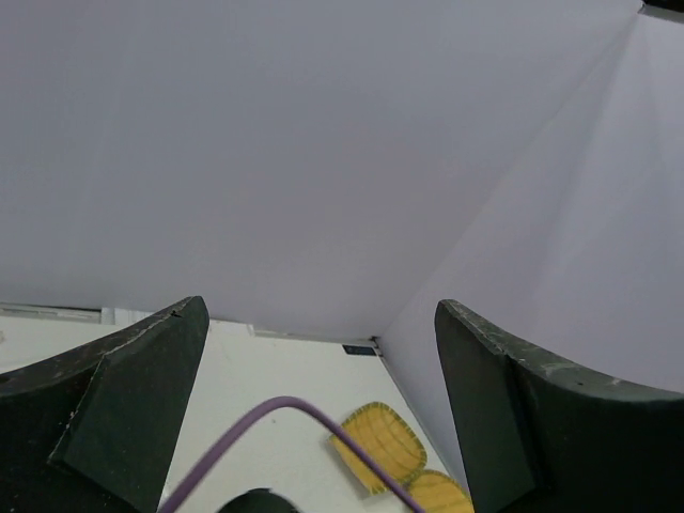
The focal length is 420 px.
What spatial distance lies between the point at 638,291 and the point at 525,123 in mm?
409

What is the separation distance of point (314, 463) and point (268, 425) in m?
0.11

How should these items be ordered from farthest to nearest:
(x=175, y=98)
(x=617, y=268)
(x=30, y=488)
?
(x=617, y=268)
(x=175, y=98)
(x=30, y=488)

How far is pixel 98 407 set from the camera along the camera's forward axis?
0.08 m

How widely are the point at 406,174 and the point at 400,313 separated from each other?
0.45 metres

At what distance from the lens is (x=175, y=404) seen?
123mm

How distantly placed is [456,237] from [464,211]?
82mm

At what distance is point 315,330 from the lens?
109.8 cm

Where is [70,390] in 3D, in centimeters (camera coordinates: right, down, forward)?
(-4.7, 2.3, 7.5)

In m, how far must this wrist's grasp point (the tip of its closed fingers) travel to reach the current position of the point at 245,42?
0.57

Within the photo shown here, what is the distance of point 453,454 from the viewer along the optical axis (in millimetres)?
963

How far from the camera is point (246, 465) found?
2.244ft

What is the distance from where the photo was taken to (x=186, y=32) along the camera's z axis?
56.4cm

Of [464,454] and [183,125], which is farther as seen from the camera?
[183,125]

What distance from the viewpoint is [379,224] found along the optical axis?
3.075 feet

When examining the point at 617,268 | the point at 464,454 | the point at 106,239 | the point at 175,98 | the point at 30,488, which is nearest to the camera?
the point at 30,488

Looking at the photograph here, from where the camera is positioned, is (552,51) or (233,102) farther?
(552,51)

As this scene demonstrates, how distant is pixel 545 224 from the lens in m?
0.90

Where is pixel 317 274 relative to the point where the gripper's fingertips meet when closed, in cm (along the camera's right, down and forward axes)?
(-3.1, 1.4, 81.6)

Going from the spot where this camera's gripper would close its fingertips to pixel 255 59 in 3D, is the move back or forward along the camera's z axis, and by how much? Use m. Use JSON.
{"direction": "forward", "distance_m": 0.470}

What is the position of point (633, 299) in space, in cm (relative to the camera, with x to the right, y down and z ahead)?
(53.8, 7.0, 74.6)

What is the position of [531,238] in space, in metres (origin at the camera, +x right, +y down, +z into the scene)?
(0.434, -0.048, 0.917)

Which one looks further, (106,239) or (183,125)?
(106,239)

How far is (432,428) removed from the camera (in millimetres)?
1026

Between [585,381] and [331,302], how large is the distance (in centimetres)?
98.1

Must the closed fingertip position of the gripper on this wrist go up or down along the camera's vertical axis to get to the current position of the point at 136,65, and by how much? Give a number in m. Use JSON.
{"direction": "up", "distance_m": 0.283}

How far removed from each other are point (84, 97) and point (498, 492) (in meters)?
0.67
